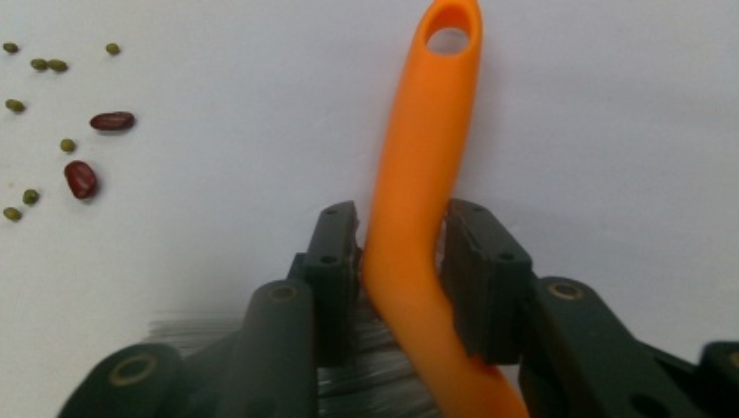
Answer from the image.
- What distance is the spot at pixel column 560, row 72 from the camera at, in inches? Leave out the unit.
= 5.4
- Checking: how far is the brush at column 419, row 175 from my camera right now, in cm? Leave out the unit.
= 9.0
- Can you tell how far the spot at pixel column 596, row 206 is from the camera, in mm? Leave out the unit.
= 115
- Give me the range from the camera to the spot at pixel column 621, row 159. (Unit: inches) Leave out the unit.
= 4.8
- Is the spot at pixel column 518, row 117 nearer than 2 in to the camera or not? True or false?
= False.
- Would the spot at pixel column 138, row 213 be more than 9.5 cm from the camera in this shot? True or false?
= True.
